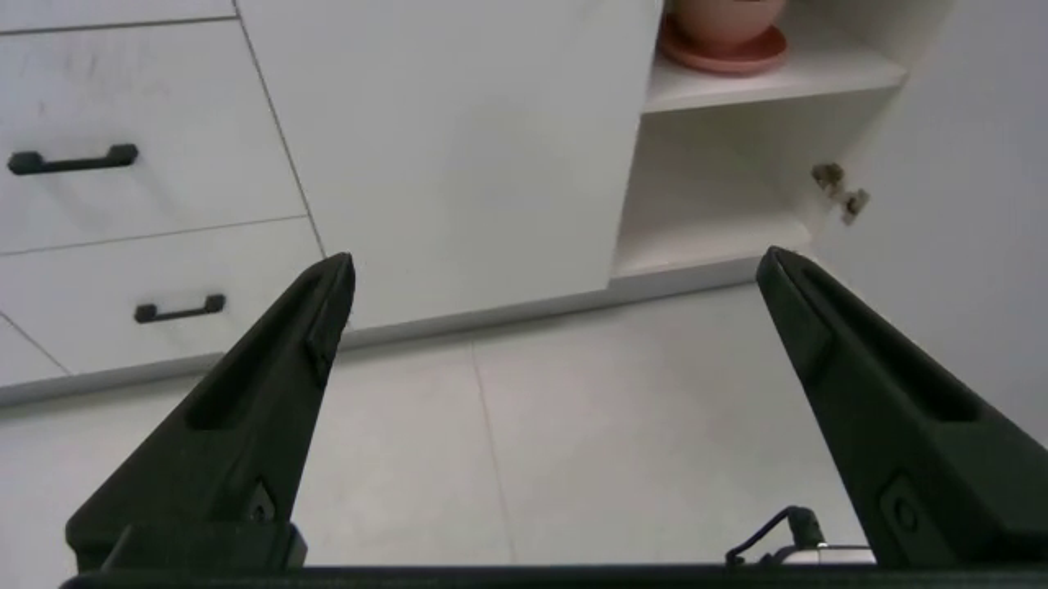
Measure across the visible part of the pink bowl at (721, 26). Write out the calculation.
True size: about 10.4 cm
Endpoints: (680, 26), (768, 26)
Size in pixels = 768 - 680 = 88 px
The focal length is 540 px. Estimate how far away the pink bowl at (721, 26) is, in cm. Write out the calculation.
Depth = focal length * true size / size in pixels = 540 * 10.4 / 88 = 63.8 cm
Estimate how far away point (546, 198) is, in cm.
66.0
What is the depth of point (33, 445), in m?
0.75
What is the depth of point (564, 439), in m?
0.77
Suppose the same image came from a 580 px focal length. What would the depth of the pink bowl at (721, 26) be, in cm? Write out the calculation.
Depth = focal length * true size / size in pixels = 580 * 10.4 / 88 = 68.5 cm
